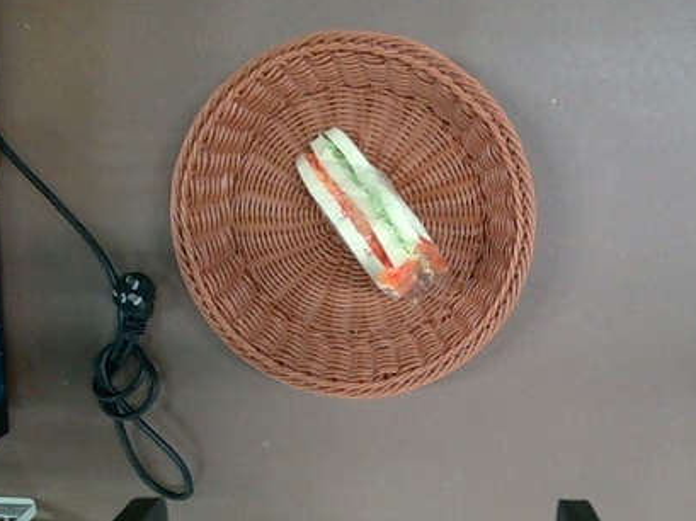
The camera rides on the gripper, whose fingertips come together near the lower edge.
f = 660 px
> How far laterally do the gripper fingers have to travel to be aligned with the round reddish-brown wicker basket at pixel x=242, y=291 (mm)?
It comes to 136 mm to the left.
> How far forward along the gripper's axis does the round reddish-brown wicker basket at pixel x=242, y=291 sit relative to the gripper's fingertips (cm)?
It's 41.4 cm.
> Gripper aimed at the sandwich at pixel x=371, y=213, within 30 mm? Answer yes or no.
No
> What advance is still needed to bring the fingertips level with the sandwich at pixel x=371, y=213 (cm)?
Close to 33.2 cm.
